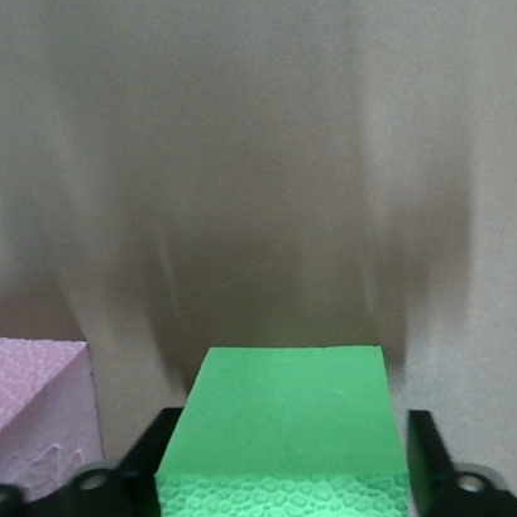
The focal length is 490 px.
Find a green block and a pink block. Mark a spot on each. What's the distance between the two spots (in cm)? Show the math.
Green block: pixel (285, 465), depth ≈ 11.5 cm
Pink block: pixel (6, 405), depth ≈ 13.4 cm
Gap across the image ≈ 7.9 cm
Depth gap = 13.4 - 11.5 = 1.9 cm
Straight-line distance = √(gap across the image² + depth gap²) = √(7.9² + 1.9²) = 8.1 cm
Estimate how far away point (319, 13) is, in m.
0.14
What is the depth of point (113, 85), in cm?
14.2
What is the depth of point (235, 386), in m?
0.14
